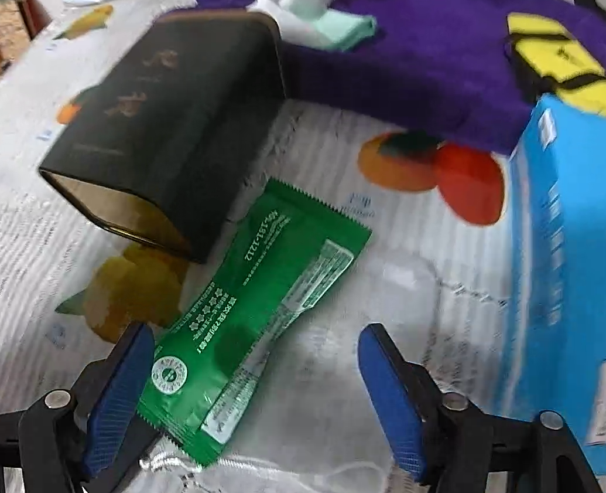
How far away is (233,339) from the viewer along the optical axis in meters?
0.141

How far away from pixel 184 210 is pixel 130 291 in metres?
0.063

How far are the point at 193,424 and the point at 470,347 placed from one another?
0.121 meters

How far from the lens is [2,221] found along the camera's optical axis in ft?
0.624

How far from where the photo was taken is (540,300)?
0.112 meters

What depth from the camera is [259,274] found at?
0.152 m

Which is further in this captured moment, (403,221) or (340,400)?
(403,221)

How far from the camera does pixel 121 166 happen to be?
118 millimetres

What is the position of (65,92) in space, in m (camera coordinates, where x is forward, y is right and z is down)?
(0.243, -0.204, -0.135)

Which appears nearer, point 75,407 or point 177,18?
point 75,407

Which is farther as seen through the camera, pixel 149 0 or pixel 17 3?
pixel 17 3

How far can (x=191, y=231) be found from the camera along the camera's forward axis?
0.143m

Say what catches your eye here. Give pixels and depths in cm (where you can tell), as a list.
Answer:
- dark box [173, 128]: 12.4 cm
- dark green sachet [254, 311]: 14.5 cm
- blue tissue pack [601, 269]

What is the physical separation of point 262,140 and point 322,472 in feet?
0.533

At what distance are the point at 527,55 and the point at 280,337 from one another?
0.224 meters

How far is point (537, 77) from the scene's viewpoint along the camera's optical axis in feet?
0.555

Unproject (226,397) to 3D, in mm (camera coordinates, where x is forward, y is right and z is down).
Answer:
(132, -29, 60)

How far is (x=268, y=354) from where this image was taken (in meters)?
0.138
